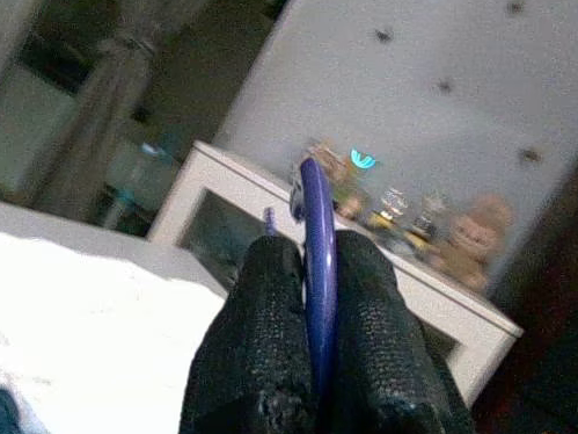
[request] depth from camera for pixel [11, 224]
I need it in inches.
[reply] approximately 23 inches
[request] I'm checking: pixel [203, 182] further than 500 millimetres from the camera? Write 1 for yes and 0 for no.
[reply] 1
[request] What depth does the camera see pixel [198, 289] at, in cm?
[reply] approximately 68 centimetres
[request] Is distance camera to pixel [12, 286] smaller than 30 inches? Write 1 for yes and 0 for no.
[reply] 1
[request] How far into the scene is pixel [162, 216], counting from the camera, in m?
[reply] approximately 1.03 metres
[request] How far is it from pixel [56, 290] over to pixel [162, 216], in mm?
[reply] approximately 535 millimetres
